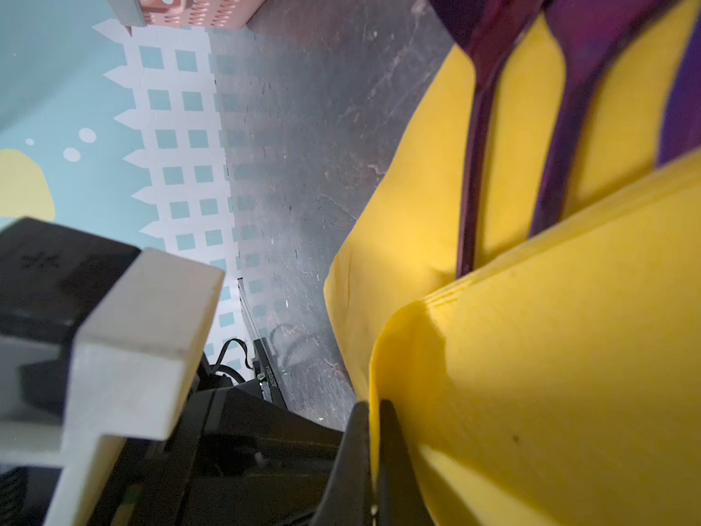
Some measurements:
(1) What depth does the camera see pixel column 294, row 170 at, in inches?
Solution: 8.3 in
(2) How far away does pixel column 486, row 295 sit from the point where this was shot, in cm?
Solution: 7.1 cm
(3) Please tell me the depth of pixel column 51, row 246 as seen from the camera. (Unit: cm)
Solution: 7.3 cm
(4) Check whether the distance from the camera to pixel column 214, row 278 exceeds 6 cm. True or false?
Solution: True
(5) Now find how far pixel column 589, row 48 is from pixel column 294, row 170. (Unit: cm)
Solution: 18.4 cm
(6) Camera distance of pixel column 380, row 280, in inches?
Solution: 5.0 in
